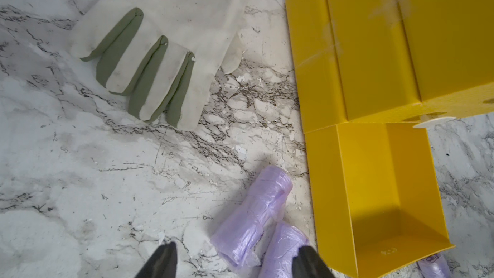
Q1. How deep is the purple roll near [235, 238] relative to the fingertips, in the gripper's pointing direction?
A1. 9.8 centimetres.

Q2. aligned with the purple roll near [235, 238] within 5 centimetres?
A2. No.

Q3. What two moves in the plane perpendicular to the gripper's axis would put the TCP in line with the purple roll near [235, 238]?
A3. Right: 0.2 centimetres; down: 11.6 centimetres.

